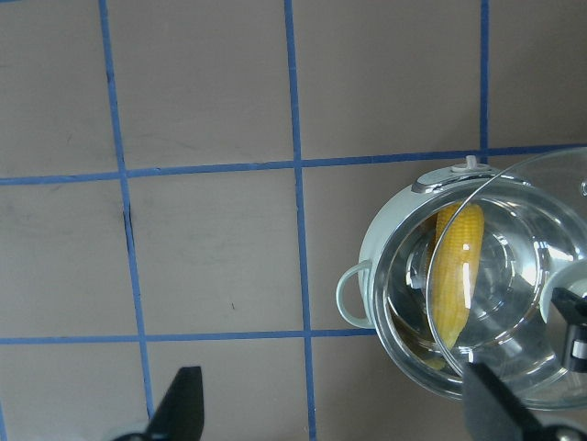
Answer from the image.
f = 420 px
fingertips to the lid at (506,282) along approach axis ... 36.2 cm.
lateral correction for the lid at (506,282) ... Right.
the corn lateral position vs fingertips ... Right by 16.6 cm.
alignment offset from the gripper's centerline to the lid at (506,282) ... Right by 24.9 cm, down by 5.6 cm.
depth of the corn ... 47.6 cm.
